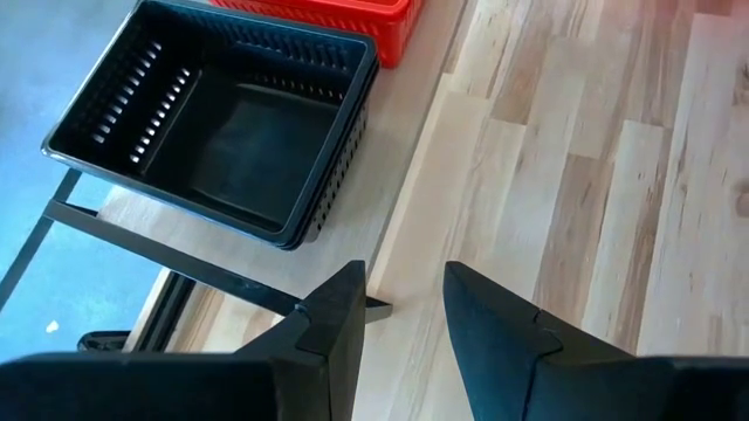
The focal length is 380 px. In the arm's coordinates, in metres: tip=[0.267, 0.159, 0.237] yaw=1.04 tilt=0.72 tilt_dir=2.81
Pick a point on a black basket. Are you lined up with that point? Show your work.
Black basket: at (214, 118)
Where the gripper would land if it went straight down: (438, 329)
Gap right in the picture ~ -0.140 m
Gap up in the picture ~ 0.132 m
Picture right, in the arm's axes = (cos(yaw), sin(yaw)) = (cos(1.04), sin(1.04)) = (0.506, 0.862)
Picture up, in the arm's axes = (-sin(yaw), cos(yaw)) = (-0.862, 0.506)
Move = gap right * picture right + gap up * picture up = -0.140 * (0.506, 0.862) + 0.132 * (-0.862, 0.506) = (-0.185, -0.054) m
Goal = tip + move = (0.267, 0.159) + (-0.185, -0.054) = (0.082, 0.105) m
Length of the move = sqrt((-0.185)**2 + (-0.054)**2) = 0.193 m
Lined up (within 0.02 m)? 0.193 >= 0.02, so no
